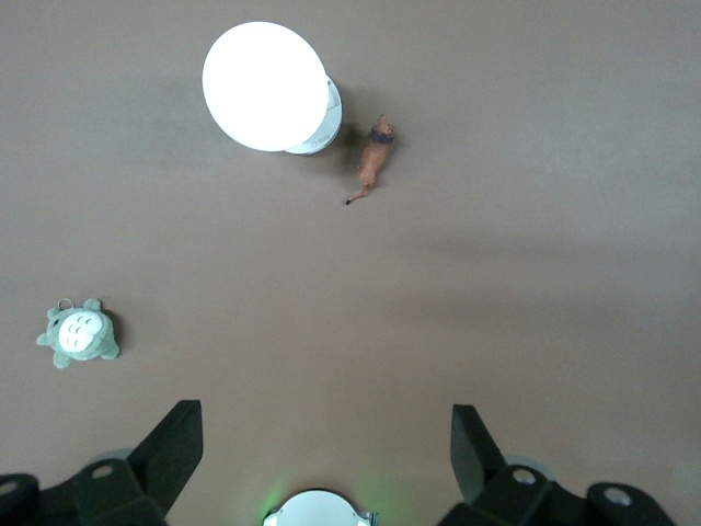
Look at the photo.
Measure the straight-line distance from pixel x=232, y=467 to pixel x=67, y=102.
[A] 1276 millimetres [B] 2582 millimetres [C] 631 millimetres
C
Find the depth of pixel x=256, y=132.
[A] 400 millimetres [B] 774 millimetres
A
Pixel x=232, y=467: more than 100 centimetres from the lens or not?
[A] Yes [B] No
B
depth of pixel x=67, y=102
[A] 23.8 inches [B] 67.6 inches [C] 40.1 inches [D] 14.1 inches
A
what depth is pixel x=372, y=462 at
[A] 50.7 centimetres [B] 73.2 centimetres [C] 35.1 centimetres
B
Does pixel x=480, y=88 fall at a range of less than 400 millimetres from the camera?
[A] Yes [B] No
B
